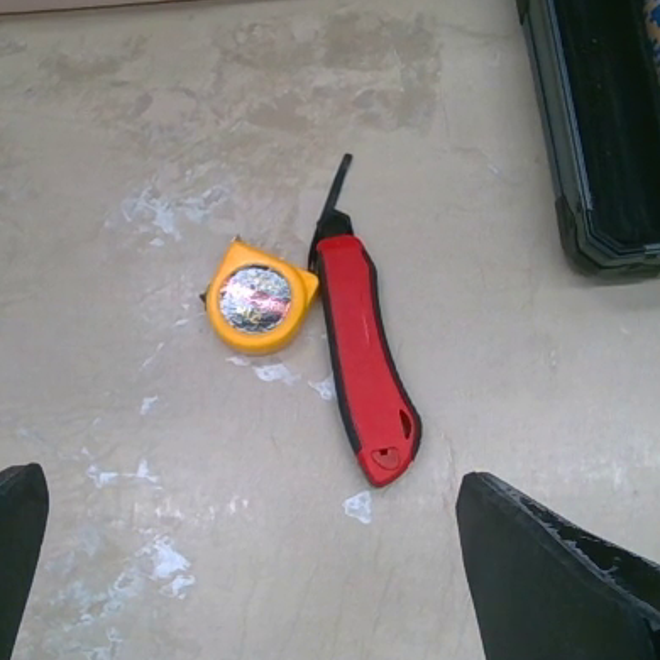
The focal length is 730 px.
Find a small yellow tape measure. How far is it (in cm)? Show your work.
Location: (259, 295)
Edges: (233, 347), (277, 259)
Apparent size = sqrt((277 - 233)^2 + (347 - 259)^2) = 98 px
Real size ≈ 5.5 cm
Distance = focal length * real size / apparent size = 730 * 5.5 / 98 = 41.0 cm
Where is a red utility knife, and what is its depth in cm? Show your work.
Location: (379, 413)
Edges: (325, 205), (396, 477)
Apparent size = sqrt((396 - 325)^2 + (477 - 205)^2) = 281 px
Real size ≈ 16.5 cm
Distance = focal length * real size / apparent size = 730 * 16.5 / 281 = 42.9 cm
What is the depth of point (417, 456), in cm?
39.4
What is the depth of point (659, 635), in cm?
7.0
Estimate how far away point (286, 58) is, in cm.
46.2
